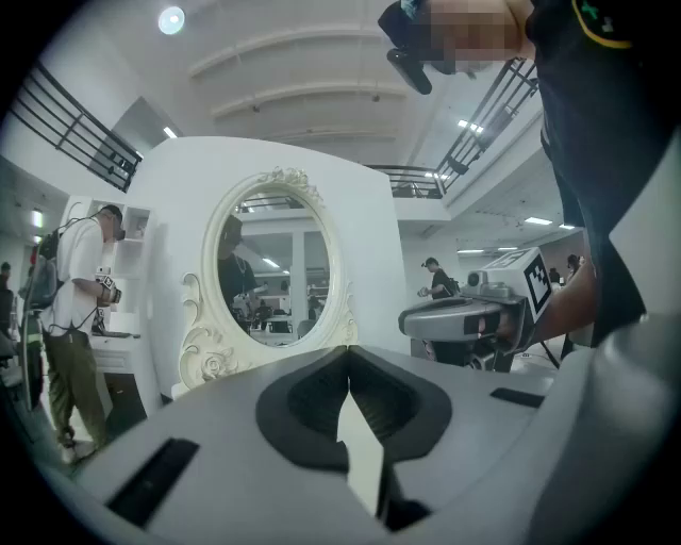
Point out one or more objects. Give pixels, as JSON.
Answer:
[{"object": "oval mirror", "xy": [275, 261]}]

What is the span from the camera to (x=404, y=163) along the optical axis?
12.995 ft

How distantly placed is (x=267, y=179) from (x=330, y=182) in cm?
65.8

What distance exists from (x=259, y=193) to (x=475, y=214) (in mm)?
3965

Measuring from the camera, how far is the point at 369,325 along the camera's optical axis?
2.759 feet

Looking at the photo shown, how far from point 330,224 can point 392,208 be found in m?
0.63

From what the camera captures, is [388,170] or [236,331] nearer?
[236,331]

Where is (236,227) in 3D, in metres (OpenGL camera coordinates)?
(-0.333, 0.136, -0.445)

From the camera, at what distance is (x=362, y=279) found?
0.90m

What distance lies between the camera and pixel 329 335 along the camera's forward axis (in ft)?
1.97

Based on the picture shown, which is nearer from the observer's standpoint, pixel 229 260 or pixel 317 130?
pixel 229 260

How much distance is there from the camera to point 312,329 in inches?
24.15

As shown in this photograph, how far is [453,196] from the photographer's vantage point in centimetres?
256.3

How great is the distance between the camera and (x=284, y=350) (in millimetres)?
471

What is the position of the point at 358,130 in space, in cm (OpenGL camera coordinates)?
(44.0, 392.9, -365.6)

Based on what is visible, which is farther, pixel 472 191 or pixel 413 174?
pixel 413 174

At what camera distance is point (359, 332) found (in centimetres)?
78.8

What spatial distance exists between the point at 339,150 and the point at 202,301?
17.177 ft
